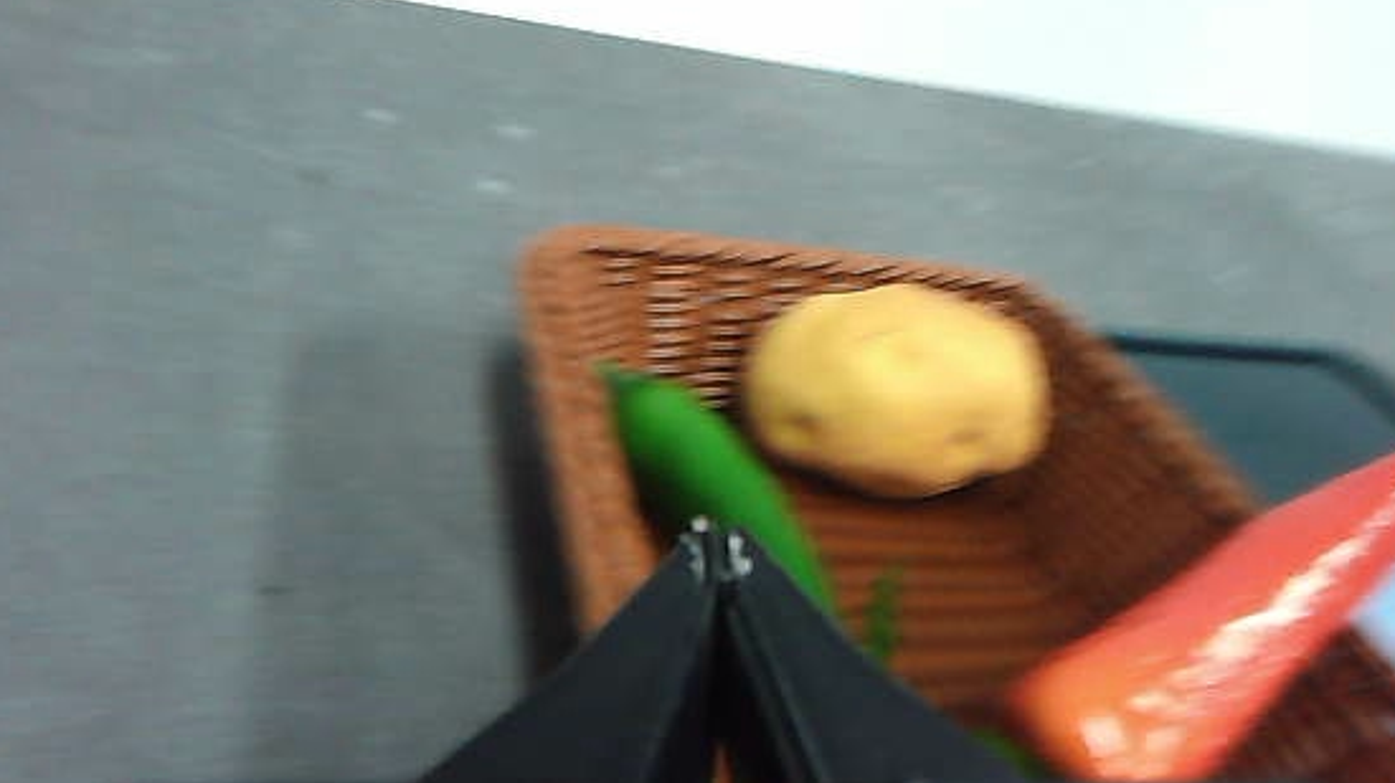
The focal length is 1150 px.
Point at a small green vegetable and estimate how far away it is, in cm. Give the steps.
Position in the image: (713, 475)
Endpoints: (665, 538), (760, 462)
Apparent span = sqrt((760 - 665)**2 + (538 - 462)**2) = 122 px
Real span ~ 3.4 cm
Depth = focal length * real span / apparent span = 1150 * 3.4 / 122 = 32.0 cm
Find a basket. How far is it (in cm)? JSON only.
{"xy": [653, 295], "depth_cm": 37.3}
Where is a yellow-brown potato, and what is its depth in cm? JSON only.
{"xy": [896, 388], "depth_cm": 33.3}
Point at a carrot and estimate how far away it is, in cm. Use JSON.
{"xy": [1233, 617], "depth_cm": 25.8}
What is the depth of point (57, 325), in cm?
35.7
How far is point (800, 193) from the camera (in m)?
0.618
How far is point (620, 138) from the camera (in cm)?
62.1
